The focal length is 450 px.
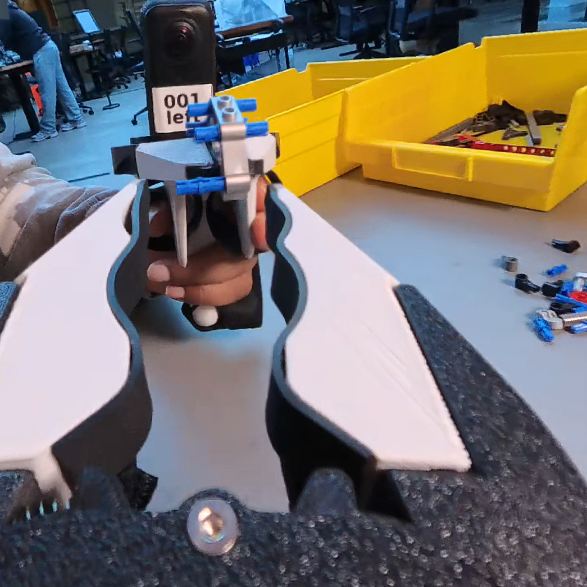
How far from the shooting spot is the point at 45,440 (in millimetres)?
62

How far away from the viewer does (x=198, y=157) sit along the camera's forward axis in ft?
0.51

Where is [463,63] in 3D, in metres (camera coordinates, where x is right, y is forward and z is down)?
(0.212, 0.602, -0.304)

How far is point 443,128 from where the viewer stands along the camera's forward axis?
618 mm

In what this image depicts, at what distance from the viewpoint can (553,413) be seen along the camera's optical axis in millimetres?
256

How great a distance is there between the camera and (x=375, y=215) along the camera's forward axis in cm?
45.4

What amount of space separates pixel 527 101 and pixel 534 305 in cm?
43.1

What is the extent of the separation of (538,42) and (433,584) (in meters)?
0.70

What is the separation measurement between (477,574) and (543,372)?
0.806 ft

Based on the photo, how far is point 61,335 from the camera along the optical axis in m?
0.08

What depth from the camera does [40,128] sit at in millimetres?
4271

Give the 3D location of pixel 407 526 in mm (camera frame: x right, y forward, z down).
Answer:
(12, 60, 26)

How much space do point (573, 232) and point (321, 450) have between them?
0.39 m

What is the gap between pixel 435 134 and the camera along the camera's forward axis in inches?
23.92

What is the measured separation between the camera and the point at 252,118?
0.66 m

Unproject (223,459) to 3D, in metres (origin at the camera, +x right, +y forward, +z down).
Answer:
(-0.040, 0.243, 0.083)
